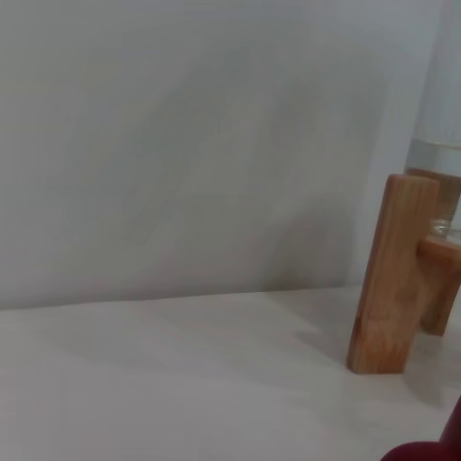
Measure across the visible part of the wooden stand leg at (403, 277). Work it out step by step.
True span ≈ 14.0 cm
Edges: (382, 373), (426, 179)
Span in pixels = √((426 - 382)² + (373 - 179)²) = 199 px
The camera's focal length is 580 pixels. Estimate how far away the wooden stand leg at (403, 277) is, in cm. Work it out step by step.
Depth = focal length × true span / span in pixels = 580 × 14.0 / 199 = 40.8 cm
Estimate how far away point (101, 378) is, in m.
0.357
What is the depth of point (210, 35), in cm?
46.8
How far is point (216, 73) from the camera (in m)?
0.482
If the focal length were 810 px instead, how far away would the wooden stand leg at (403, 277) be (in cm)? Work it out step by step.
Depth = focal length × true span / span in pixels = 810 × 14.0 / 199 = 57.0 cm
